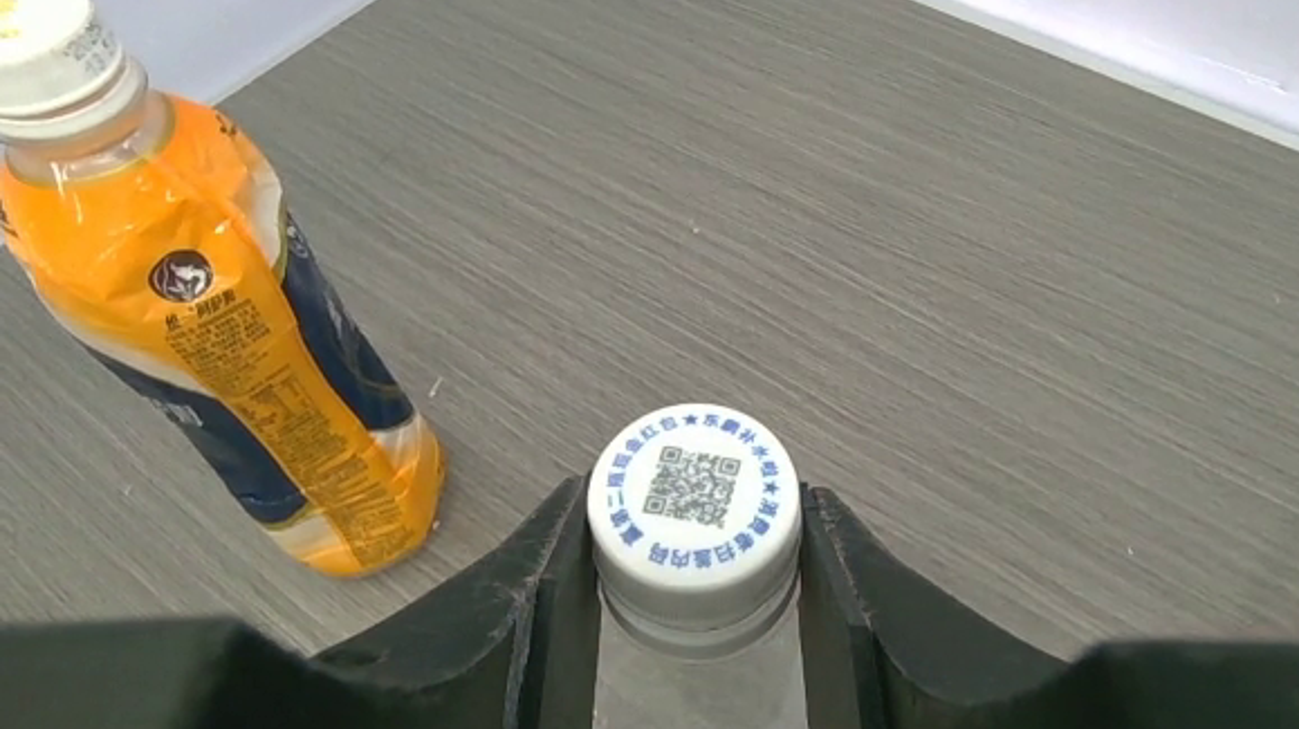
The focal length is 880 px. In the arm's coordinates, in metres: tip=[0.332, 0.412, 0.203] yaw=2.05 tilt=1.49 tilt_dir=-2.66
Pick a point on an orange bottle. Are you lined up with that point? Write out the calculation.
Orange bottle: pixel (151, 232)
Going straight down, the gripper lands at: (704, 510)
Error right in the image ≈ -0.125 m
Error up in the image ≈ 0.070 m
Image right, in the arm's axes = (cos(yaw), sin(yaw)) = (cos(2.05), sin(2.05)) = (-0.461, 0.887)
Image up, in the arm's axes = (-sin(yaw), cos(yaw)) = (-0.887, -0.461)
Move = error right · image right + error up · image up = -0.125 · (-0.461, 0.887) + 0.070 · (-0.887, -0.461) = (-0.004, -0.143) m
Goal = tip + move = (0.332, 0.412) + (-0.004, -0.143) = (0.328, 0.269) m
Distance to move = √((-0.004)² + (-0.143)²) = 0.143 m
Lined up (within 0.02 m)? 0.143 ≥ 0.02, so no
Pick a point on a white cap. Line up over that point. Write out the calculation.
White cap: pixel (696, 517)
Going straight down, the gripper lands at: (704, 510)
Error right in the image ≈ 0.000 m
Error up in the image ≈ -0.017 m
Image right, in the arm's axes = (cos(yaw), sin(yaw)) = (cos(2.05), sin(2.05)) = (-0.461, 0.887)
Image up, in the arm's axes = (-sin(yaw), cos(yaw)) = (-0.887, -0.461)
Move = error right · image right + error up · image up = 0.000 · (-0.461, 0.887) + (-0.017) · (-0.887, -0.461) = (0.015, 0.008) m
Goal = tip + move = (0.332, 0.412) + (0.015, 0.008) = (0.347, 0.420) m
Distance to move = √(0.015² + 0.008²) = 0.017 m
Lined up already (within 0.02 m)? 0.017 < 0.02, so yes
